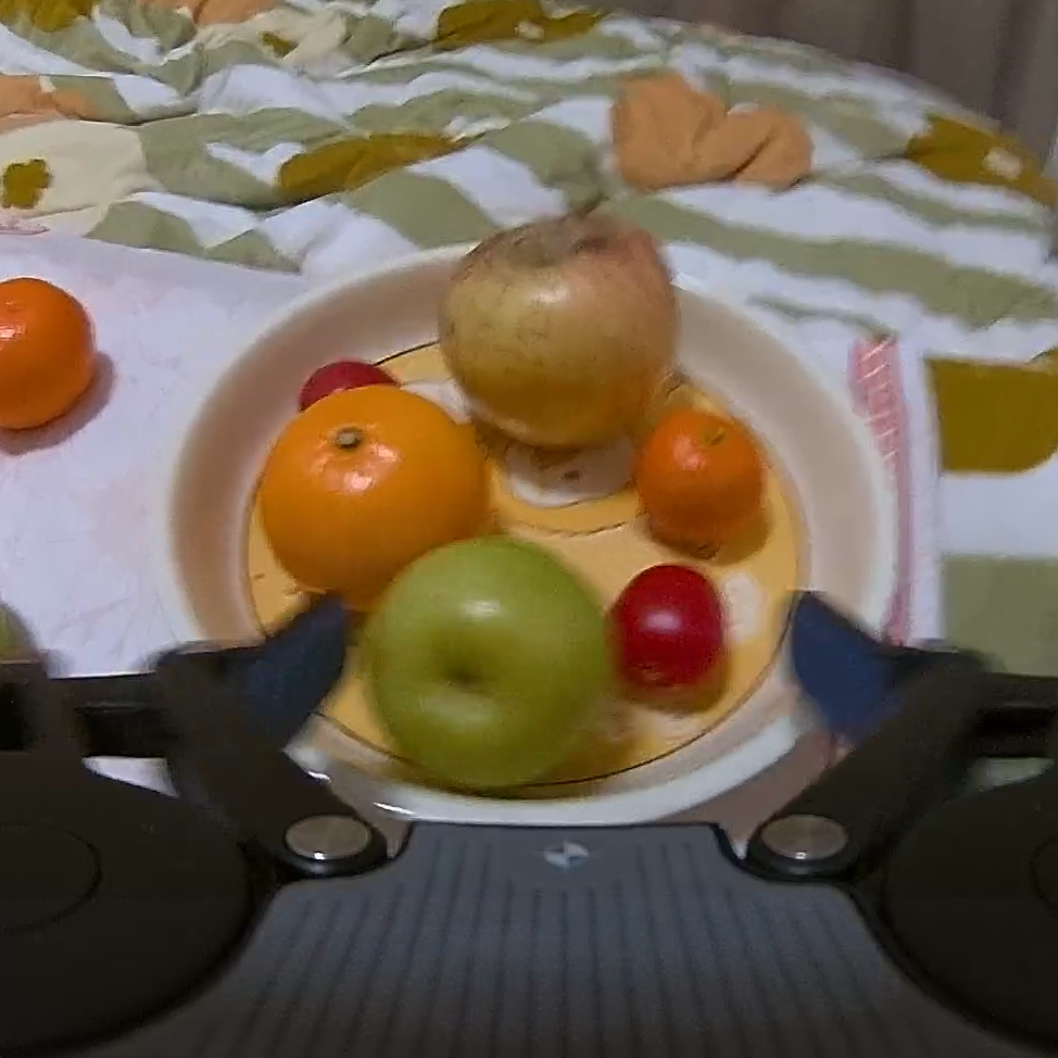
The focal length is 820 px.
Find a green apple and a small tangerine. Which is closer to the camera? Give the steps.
Green apple: at (488, 662), depth ≈ 14.8 cm
Small tangerine: at (700, 477), depth ≈ 21.4 cm
Comparison: 14.8 < 21.4
Closer to the camera: green apple
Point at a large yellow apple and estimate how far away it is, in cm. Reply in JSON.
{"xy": [558, 330], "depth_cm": 21.2}
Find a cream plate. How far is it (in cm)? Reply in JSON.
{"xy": [835, 395], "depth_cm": 23.5}
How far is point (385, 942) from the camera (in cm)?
4.6
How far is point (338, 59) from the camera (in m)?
0.96
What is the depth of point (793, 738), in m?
0.16
